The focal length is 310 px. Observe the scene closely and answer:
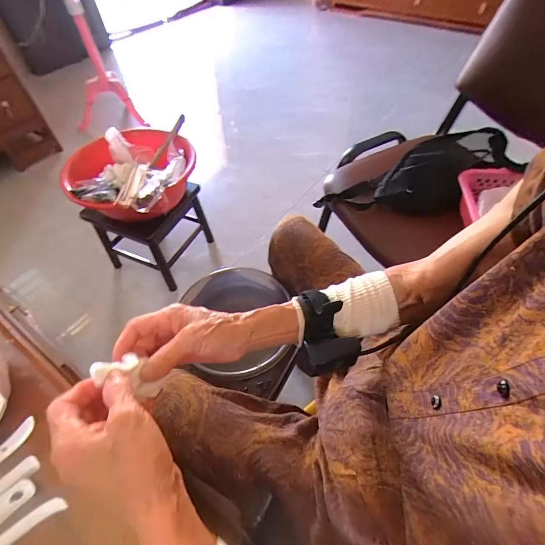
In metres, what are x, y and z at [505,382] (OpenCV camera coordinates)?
(0.153, 0.072, 0.203)

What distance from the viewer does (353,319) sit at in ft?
1.175

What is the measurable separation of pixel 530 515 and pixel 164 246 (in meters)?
1.209

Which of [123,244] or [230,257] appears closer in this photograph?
[123,244]

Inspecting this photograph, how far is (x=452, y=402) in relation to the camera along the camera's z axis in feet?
0.810

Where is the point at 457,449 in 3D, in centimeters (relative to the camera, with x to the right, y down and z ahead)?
(13.3, 12.7, 22.1)

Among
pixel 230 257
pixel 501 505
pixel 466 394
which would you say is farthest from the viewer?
pixel 230 257

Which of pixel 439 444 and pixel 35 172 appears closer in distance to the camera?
pixel 439 444

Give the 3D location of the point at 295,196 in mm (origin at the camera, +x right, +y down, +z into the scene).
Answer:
(97, -323, 1307)

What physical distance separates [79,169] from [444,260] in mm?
1083

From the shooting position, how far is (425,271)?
1.106 feet

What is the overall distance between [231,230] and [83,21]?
110.6 centimetres

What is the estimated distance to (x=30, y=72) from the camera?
1558mm

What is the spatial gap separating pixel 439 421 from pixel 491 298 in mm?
106

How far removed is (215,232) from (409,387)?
3.702 feet

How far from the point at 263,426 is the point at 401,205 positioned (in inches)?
19.61

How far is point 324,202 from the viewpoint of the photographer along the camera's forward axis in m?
0.706

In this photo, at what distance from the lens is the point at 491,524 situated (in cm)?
17.9

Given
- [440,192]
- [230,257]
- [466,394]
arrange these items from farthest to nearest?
[230,257]
[440,192]
[466,394]

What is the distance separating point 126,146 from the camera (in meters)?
0.923

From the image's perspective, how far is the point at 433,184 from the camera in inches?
24.78

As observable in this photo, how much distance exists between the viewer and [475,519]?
0.622ft

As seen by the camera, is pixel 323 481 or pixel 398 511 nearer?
pixel 398 511
